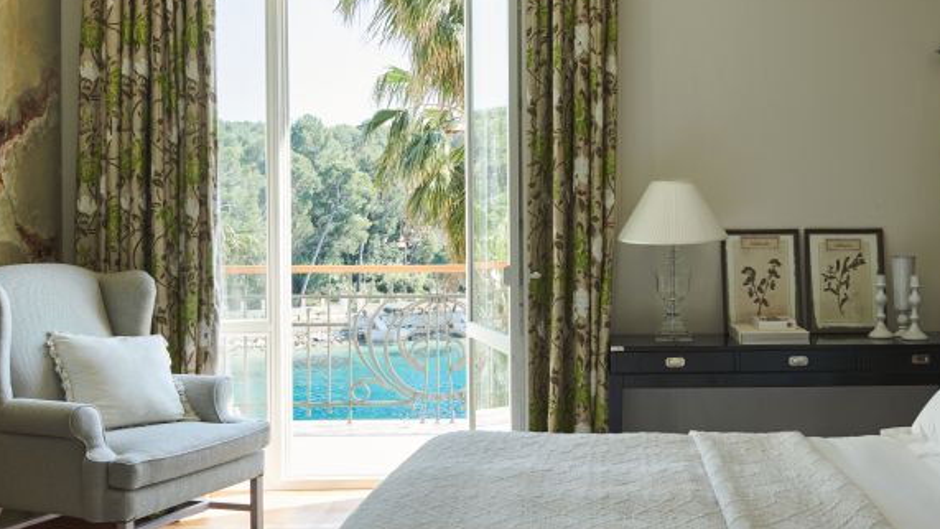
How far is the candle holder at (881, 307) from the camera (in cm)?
417.6
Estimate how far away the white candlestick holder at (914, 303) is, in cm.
414.8
